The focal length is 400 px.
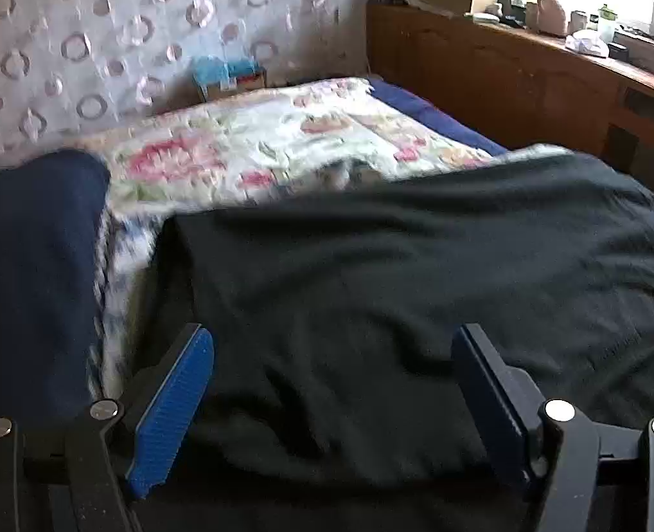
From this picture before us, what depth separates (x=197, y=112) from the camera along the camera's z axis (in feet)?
3.920

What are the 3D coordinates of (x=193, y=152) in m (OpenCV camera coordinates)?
(-0.356, -0.295, 0.982)

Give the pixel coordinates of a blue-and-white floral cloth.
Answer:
(130,249)

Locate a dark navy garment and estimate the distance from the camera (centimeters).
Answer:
(1, 301), 13.9 centimeters

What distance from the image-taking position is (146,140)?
1.063 meters

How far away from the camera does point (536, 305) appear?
229 mm

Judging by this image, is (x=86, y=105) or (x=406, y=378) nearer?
(x=406, y=378)

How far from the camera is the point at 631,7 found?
3.262ft

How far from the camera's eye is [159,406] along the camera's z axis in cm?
7.8

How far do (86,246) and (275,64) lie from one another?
6.227ft

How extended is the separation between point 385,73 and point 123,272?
1945mm

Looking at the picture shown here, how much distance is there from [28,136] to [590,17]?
8.194ft

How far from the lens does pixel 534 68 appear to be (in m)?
1.172

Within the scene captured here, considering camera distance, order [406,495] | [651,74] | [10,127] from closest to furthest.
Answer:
[406,495] < [651,74] < [10,127]

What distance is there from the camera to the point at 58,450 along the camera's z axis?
62 mm

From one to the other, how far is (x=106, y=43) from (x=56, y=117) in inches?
16.35

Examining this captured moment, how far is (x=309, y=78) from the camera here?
6.314 ft

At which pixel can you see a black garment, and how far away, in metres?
(438, 262), 0.260 metres

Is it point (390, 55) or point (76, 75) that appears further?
point (390, 55)

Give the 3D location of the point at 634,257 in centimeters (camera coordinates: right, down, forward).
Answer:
(24.6, -0.1, 25.0)
